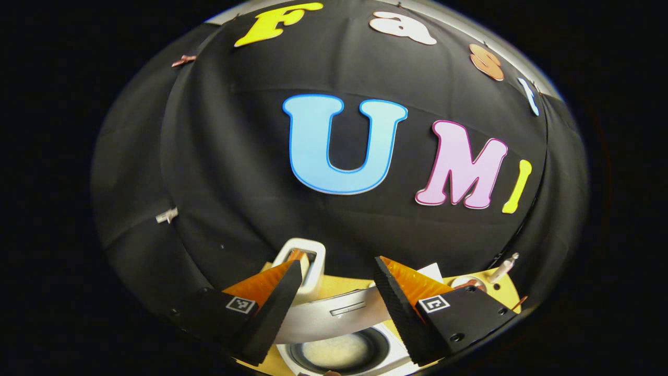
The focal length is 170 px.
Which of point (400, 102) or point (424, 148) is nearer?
point (400, 102)

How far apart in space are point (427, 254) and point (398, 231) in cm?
20.6

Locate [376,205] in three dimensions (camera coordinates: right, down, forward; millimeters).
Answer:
(123, 48, 490)

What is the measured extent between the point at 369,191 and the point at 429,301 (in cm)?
42.3

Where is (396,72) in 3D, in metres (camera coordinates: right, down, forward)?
(0.167, -0.367, 0.320)

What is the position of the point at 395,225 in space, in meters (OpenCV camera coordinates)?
(0.197, 0.128, 0.512)

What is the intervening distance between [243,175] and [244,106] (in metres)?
0.239

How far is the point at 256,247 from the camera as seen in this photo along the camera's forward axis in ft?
1.905

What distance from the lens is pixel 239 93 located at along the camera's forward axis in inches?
13.85

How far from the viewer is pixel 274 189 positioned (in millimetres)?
489

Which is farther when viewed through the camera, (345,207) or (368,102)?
(345,207)

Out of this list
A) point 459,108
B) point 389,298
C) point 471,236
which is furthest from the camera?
point 471,236

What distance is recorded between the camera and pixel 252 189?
1.579 feet

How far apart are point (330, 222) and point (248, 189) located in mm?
289

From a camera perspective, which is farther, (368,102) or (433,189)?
(433,189)

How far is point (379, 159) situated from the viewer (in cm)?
43.2

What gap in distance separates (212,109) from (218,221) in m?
0.459

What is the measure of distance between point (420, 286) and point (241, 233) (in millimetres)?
639

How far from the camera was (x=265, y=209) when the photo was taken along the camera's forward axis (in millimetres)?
510

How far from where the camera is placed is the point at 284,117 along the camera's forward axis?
1.285ft

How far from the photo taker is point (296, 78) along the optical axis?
33.9 cm

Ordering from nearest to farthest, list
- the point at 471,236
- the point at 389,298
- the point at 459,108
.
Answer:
the point at 389,298, the point at 459,108, the point at 471,236

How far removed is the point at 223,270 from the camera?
58.8cm
